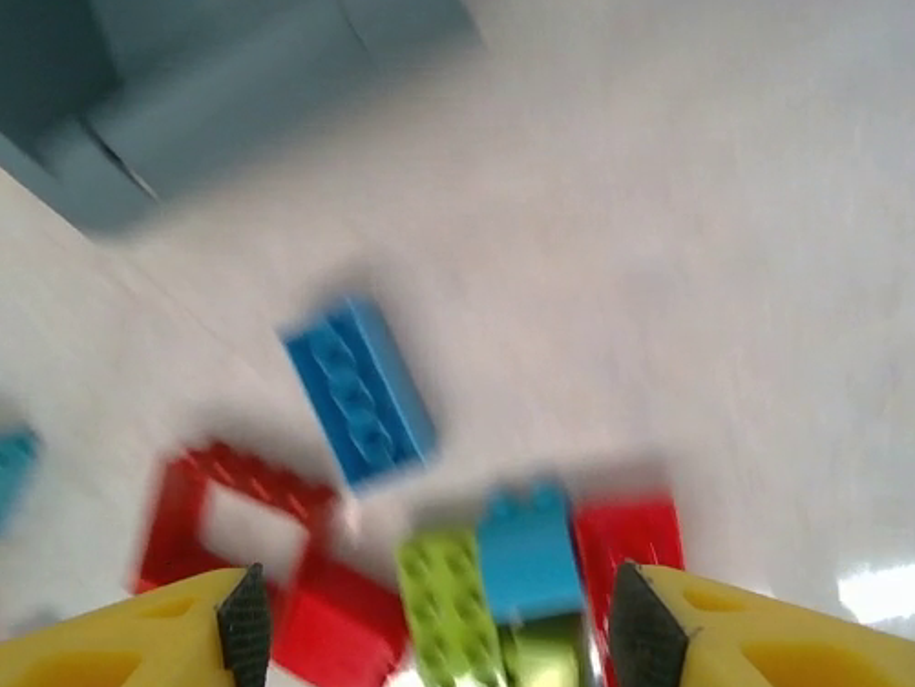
Does the larger dark grey plastic bin @ (119, 42) need to be pushed right or left to be horizontally centred in the photo?
right
If the robot moves its gripper to the right, does the gripper move away from the red lego @ (338, 636)?
yep
Is the tool center point of the end effector to the right of the blue brick @ (355, 377)?
yep
Relative to the blue brick @ (355, 377), is the larger dark grey plastic bin @ (119, 42) up or down in the image?
up
Compared with the blue brick @ (355, 377), is the red lego @ (338, 636) down or up in the picture?
down
Does pushing the gripper 6 centimeters ahead make its fingertips undershoot the red lego @ (338, 636)?
yep
